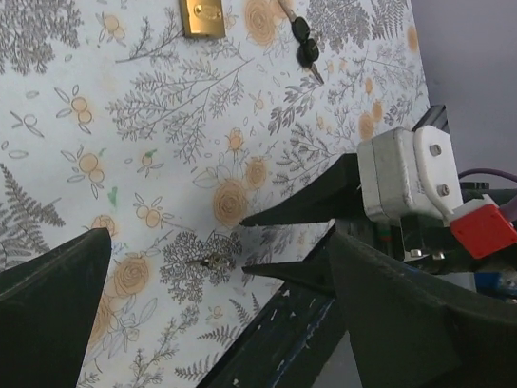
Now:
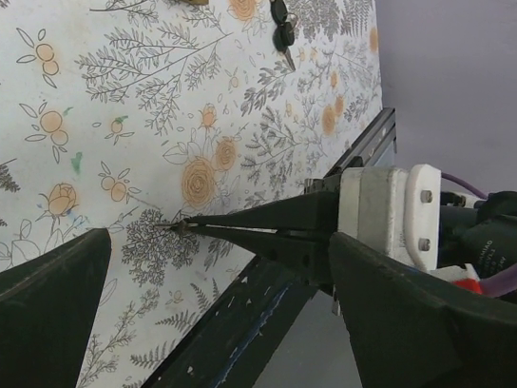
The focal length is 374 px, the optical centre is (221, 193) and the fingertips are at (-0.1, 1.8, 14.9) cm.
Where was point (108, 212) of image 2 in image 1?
[145, 238]
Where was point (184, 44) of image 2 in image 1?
[206, 76]
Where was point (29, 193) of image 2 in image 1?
[74, 226]
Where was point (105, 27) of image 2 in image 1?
[130, 74]
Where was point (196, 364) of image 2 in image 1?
[241, 377]
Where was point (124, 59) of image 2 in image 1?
[150, 99]
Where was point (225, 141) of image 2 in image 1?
[254, 161]
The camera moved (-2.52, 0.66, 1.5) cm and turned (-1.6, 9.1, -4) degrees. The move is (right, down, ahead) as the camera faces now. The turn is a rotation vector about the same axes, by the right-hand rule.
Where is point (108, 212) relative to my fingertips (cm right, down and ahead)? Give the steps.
Same point in image 1: (145, 238)
Lens distortion: small
Corrected for the turn = (145, 238) rotated by (1.6, -9.1, 4) degrees = (78, 222)
Disparity in x = 78 - 108 = -30 px
Pixels from centre = 78 - 221 = -143 px
Depth = (focal length * move right - pixels from centre * move ahead) / disparity = (374 * (-2.52) - (-143) * 1.5) / (-30) = (-942.48 - (-214.5)) / (-30) = -727.98 / (-30) = 24.3 cm
Right of the camera = (x - centre x) * depth / focal length = (108 - 221) * 24.3 / 374 = -7.3 cm
Down from the camera = (y - centre y) * depth / focal length = (212 - 193) * 24.3 / 374 = 1.2 cm
From the fingertips = (right, down, depth) - fingertips = (-7.3, 1.2, 24.3) - (-0.1, 1.8, 14.9) = (-7.2, -0.6, 9.4) cm
Between the fingers? no
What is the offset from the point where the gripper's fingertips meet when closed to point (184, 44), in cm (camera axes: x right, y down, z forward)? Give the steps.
Same point in image 1: (206, 76)
Lens distortion: small
Corrected for the turn = (206, 76) rotated by (1.6, -9.1, 4) degrees = (154, 59)
Disparity in x = 154 - 184 = -30 px
Pixels from centre = 154 - 221 = -67 px
Depth = (focal length * move right - pixels from centre * move ahead) / disparity = (374 * (-2.52) - (-67) * 1.5) / (-30) = (-942.48 - (-100.5)) / (-30) = -841.98 / (-30) = 28.1 cm
Right of the camera = (x - centre x) * depth / focal length = (184 - 221) * 28.1 / 374 = -2.8 cm
Down from the camera = (y - centre y) * depth / focal length = (44 - 193) * 28.1 / 374 = -11.2 cm
From the fingertips = (right, down, depth) - fingertips = (-2.8, -11.2, 28.1) - (-0.1, 1.8, 14.9) = (-2.7, -13.0, 13.2) cm
Between the fingers? no
